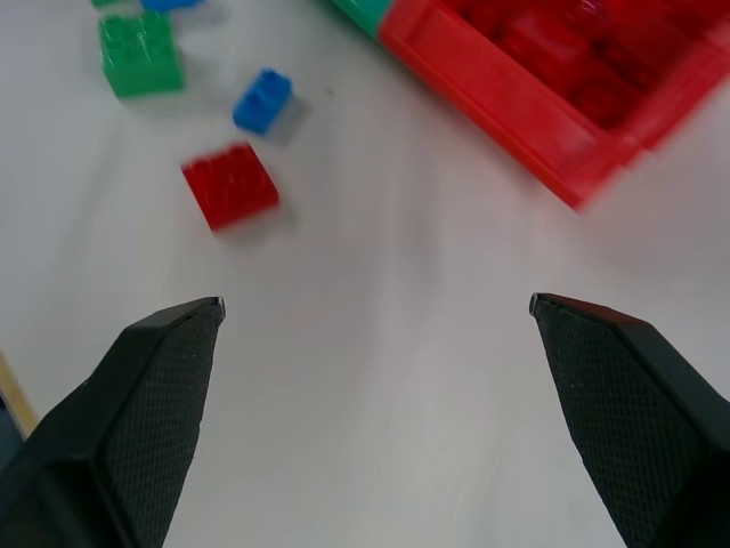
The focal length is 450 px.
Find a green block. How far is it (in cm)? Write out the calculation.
Location: (140, 63)
Opposite edges: (102, 58), (174, 48)
Span in pixels = sqrt((174 - 102)^2 + (58 - 48)^2) = 73 px
Physical span ≈ 3.1 cm
Distance from the camera = focal length * physical span / span in pixels = 450 * 3.1 / 73 = 19.1 cm
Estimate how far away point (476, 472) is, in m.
0.164
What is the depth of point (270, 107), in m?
0.211
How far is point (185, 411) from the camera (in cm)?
8.0
